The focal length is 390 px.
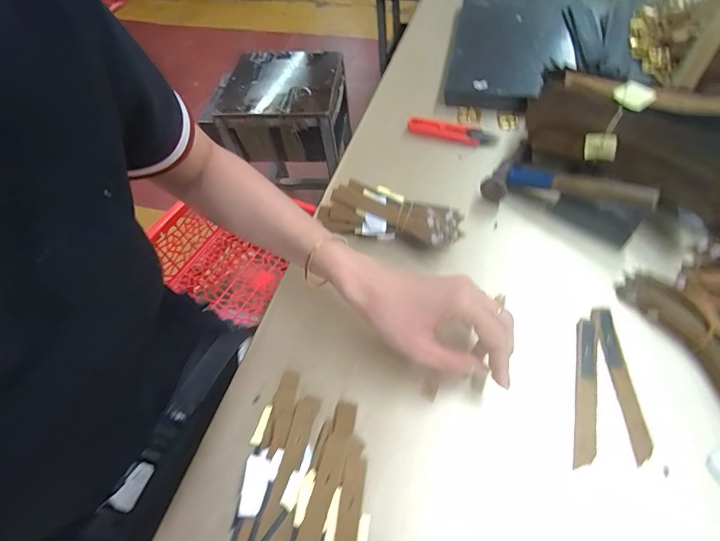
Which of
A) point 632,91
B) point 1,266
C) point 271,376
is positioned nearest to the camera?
point 1,266

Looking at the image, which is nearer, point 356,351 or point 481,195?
point 356,351

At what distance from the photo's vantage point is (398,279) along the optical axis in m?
0.303

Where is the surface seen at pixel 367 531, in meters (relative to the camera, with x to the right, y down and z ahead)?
(0.006, 0.183, 0.279)

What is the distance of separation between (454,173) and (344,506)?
37.9 cm

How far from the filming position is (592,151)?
0.397m

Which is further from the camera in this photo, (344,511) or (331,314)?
(331,314)

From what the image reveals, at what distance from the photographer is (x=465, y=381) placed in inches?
13.01

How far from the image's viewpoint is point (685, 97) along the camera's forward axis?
361 mm

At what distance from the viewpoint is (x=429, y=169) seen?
0.506 metres

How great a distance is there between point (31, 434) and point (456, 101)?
0.549 m

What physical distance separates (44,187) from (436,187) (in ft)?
1.347

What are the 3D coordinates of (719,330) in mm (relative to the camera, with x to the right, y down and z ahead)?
(289, 48, 303)

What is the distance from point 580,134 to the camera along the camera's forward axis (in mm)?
393

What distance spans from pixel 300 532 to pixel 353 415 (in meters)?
0.086

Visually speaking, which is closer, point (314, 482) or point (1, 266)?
point (1, 266)

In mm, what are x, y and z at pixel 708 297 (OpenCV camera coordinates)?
(311, 24, 336)

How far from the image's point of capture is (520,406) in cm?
33.0

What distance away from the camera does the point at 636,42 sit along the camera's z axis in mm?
518

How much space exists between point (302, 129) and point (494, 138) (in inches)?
23.49

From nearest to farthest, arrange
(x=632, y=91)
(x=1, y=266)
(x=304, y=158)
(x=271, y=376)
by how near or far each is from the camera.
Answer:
(x=1, y=266) < (x=271, y=376) < (x=632, y=91) < (x=304, y=158)

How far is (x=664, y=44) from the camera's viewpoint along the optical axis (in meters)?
0.493

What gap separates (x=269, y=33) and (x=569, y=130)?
236.7 centimetres
